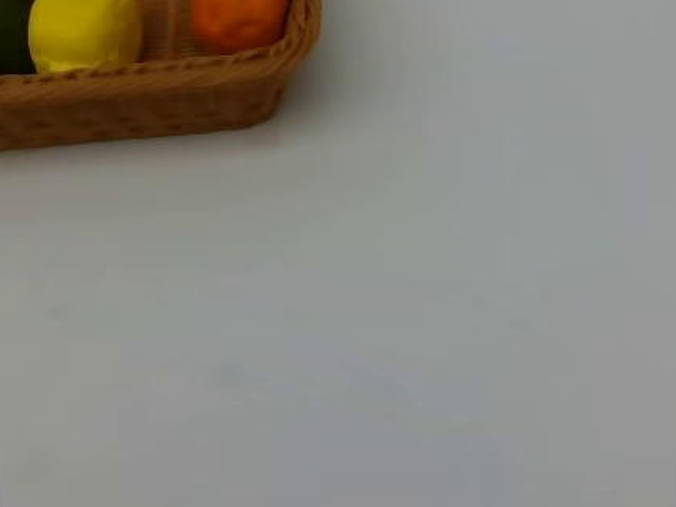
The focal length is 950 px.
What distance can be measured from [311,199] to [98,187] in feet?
0.41

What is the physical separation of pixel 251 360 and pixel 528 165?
0.19 metres

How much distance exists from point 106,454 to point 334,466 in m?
0.10

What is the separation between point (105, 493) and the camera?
1.356 feet

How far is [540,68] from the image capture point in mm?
572

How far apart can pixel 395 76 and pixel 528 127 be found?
0.299 feet

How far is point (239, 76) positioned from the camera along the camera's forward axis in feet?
1.61

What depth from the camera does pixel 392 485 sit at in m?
0.40

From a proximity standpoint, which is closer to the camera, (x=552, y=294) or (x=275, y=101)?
(x=552, y=294)

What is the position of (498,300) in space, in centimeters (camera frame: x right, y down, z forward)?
(7.7, 2.3, 46.2)

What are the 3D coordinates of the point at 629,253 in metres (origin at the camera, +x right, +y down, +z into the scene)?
(0.143, 0.000, 0.473)

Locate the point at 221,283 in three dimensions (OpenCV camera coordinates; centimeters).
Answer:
(-5.9, 1.5, 48.4)

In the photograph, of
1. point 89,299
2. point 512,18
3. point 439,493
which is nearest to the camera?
point 439,493

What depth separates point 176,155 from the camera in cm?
55.1

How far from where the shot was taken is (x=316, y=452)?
0.42 m

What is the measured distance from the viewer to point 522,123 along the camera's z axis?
0.54 metres

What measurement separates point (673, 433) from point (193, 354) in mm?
217

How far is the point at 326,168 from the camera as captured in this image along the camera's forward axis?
53.3 cm

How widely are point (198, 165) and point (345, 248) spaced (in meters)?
0.11

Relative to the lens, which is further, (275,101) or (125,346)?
(275,101)

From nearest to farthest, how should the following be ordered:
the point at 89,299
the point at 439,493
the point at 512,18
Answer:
the point at 439,493 < the point at 89,299 < the point at 512,18

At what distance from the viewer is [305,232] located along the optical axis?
1.645ft

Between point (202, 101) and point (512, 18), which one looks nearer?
point (202, 101)
